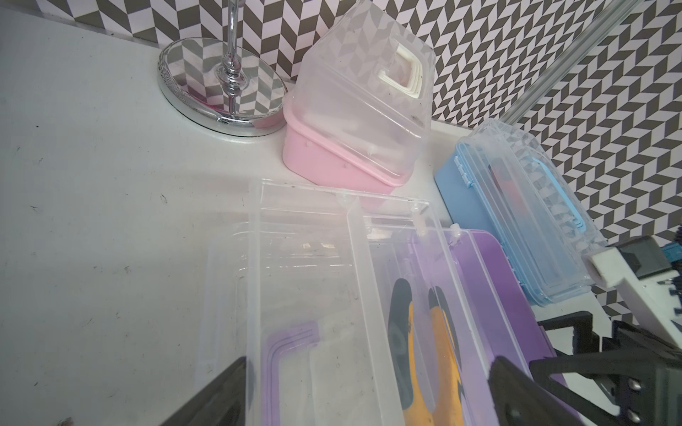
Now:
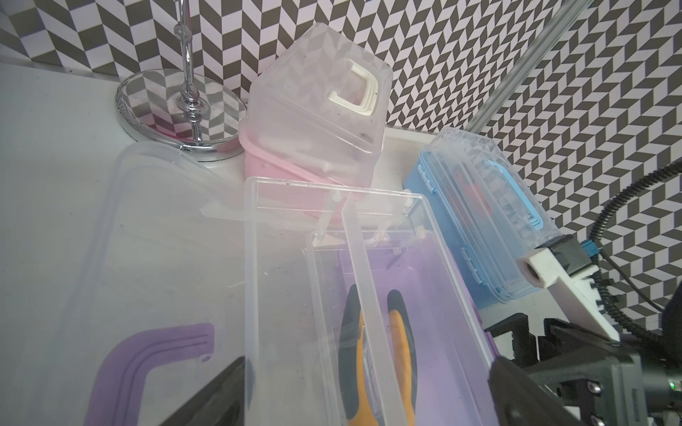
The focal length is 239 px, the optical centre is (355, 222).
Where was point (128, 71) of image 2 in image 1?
[168, 38]
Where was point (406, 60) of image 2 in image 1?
[446, 46]
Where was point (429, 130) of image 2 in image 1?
[459, 123]
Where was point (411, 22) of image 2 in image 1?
[457, 5]
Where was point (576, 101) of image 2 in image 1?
[621, 101]
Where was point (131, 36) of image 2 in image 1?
[174, 2]
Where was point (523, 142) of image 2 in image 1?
[557, 141]
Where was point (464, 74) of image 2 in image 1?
[502, 65]
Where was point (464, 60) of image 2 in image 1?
[505, 50]
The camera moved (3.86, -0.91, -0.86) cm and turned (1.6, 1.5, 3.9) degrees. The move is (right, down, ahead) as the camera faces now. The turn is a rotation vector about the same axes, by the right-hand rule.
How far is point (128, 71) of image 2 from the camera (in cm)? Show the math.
Same point in image 1: (168, 38)
Lens distortion: small, but non-square pixels can throw off triangulation
Depth by eye ≈ 33.6 cm
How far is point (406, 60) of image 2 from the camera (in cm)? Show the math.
Same point in image 1: (446, 46)
Lens distortion: small, but non-square pixels can throw off triangulation
Depth by eye ≈ 49.1 cm
